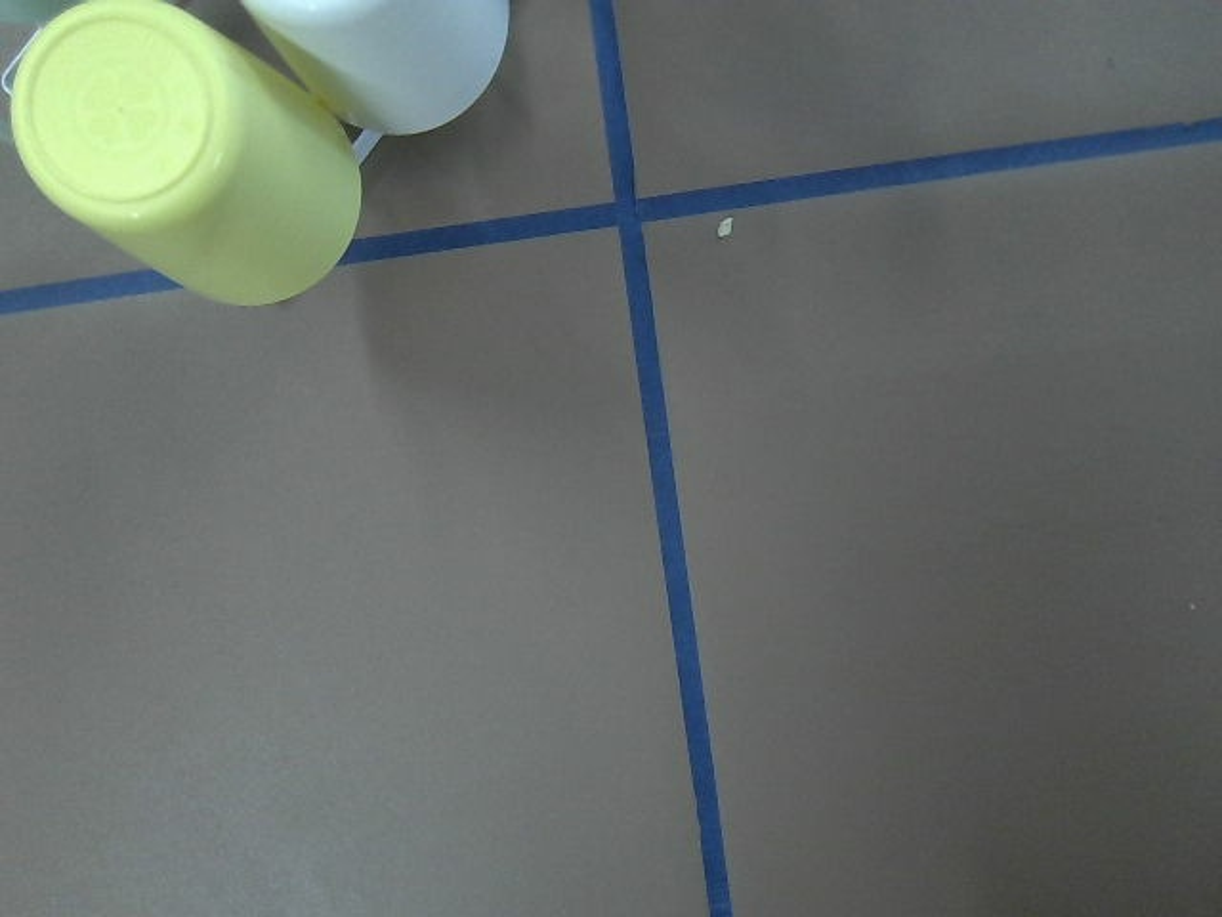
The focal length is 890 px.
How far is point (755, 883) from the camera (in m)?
0.391
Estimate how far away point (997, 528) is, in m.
0.380
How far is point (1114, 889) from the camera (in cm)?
39.0
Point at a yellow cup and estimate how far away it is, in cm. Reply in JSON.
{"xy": [155, 128], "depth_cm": 21.3}
